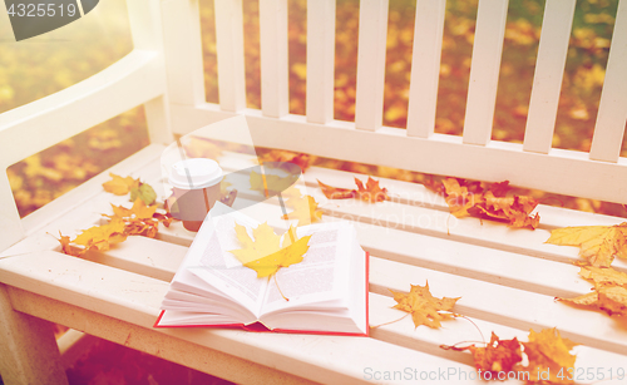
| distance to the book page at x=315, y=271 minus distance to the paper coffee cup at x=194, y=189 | -14 centimetres. |
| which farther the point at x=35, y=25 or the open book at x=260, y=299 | The point at x=35, y=25. |
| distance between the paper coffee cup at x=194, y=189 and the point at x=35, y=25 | 48 centimetres. |
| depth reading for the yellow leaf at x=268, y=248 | 91 centimetres. |
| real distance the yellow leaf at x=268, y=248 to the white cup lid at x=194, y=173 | 19 centimetres. |
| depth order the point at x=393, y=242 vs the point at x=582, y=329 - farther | The point at x=393, y=242. |
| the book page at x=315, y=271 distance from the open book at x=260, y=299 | 9 centimetres. |
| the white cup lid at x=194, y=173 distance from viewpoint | 100 centimetres. |
